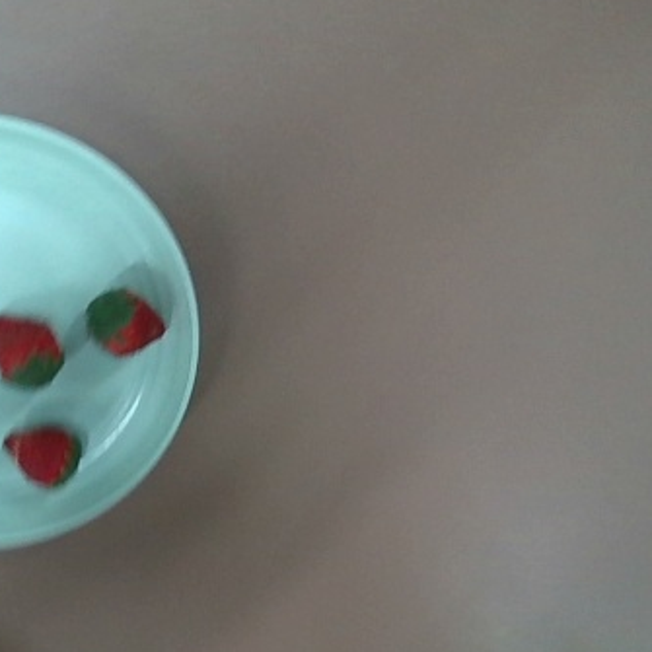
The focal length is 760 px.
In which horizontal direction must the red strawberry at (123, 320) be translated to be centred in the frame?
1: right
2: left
1: right
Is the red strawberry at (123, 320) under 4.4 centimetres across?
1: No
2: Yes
2: Yes
